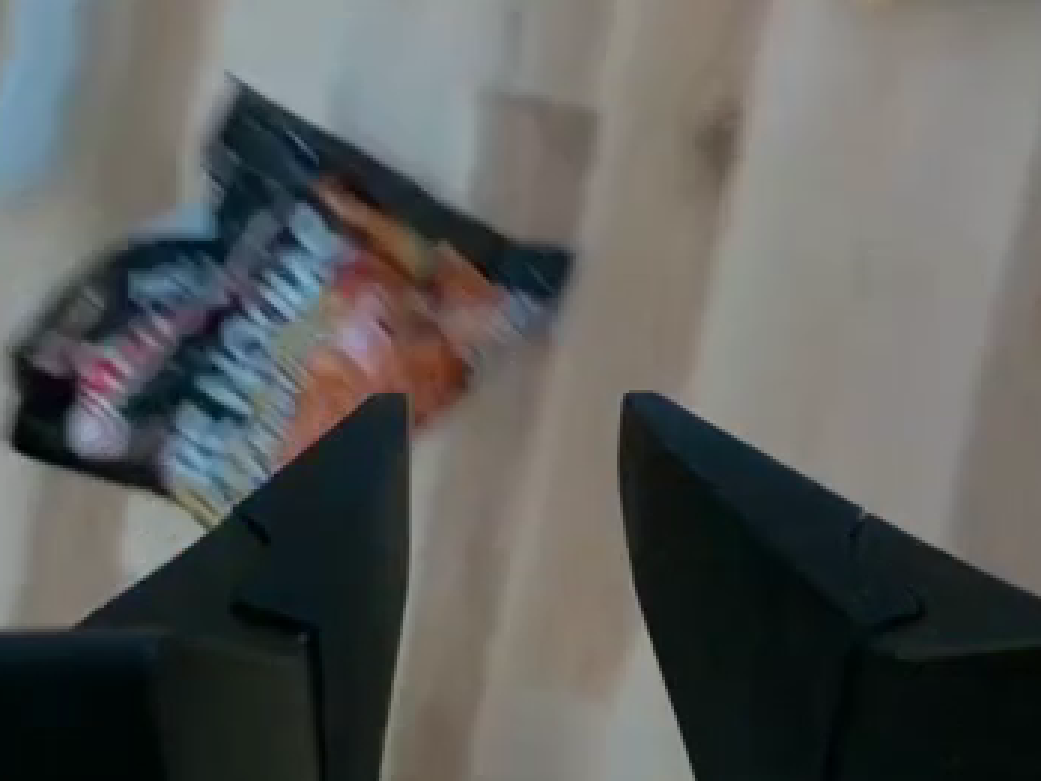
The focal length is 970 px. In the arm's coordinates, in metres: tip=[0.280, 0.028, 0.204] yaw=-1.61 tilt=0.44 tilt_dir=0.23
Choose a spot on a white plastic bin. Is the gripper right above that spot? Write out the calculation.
White plastic bin: pixel (13, 10)
Where the gripper would land: (537, 378)
Gap right in the image ≈ -0.143 m
Gap up in the image ≈ 0.103 m
Image right, in the arm's axes = (cos(yaw), sin(yaw)) = (cos(-1.61), sin(-1.61)) = (-0.039, -0.999)
Image up, in the arm's axes = (-sin(yaw), cos(yaw)) = (0.999, -0.039)
Move = gap right · image right + gap up · image up = -0.143 · (-0.039, -0.999) + 0.103 · (0.999, -0.039) = (0.108, 0.139) m
New position = tip + move = (0.280, 0.028) + (0.108, 0.139) = (0.388, 0.167) m
Length of the move = √(0.108² + 0.139²) = 0.176 m
Lined up (within 0.02 m)? 0.176 ≥ 0.02, so no
